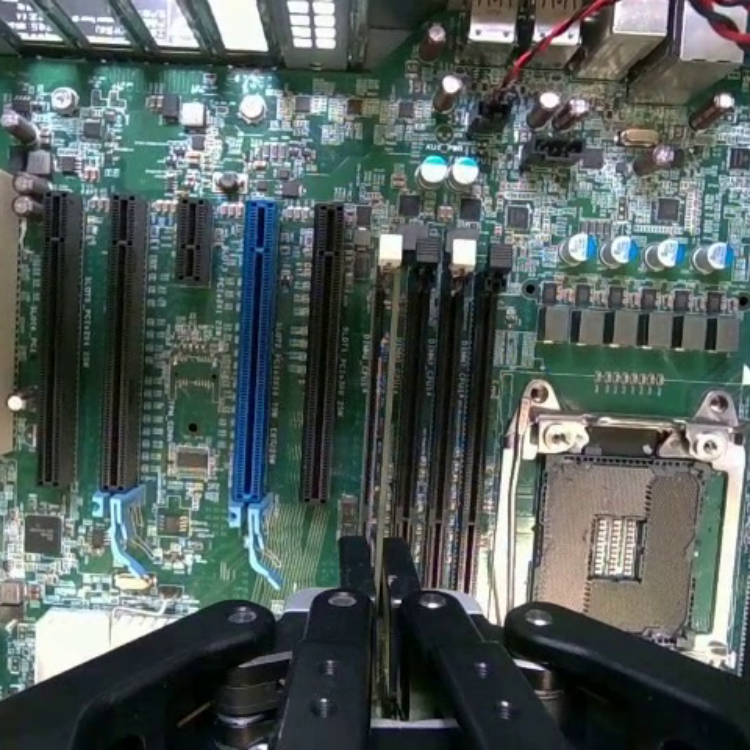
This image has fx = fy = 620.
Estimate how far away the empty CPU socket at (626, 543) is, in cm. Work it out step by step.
True span ≈ 4.7 cm
Edges: (541, 536), (689, 549)
Apparent span = √((689 − 541)² + (549 − 536)²) = 149 px
Depth = focal length × true span / apparent span = 620 × 4.7 / 149 = 19.6 cm
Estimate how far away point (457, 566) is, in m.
0.193
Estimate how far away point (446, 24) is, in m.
0.181
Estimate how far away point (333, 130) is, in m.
0.189
